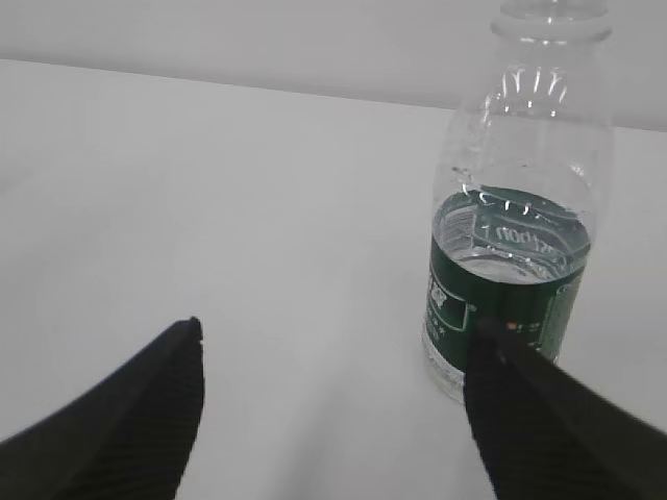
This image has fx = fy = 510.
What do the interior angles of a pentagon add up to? The interior angles of a pentagon add up to 540 degrees.
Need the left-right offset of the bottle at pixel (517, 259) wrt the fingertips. 65 mm to the right
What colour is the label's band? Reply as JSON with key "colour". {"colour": "dark green"}
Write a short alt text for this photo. Clear bottle on a white surface near gripper fingers
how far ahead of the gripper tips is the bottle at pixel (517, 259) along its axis 55 mm
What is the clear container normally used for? Holding drinks
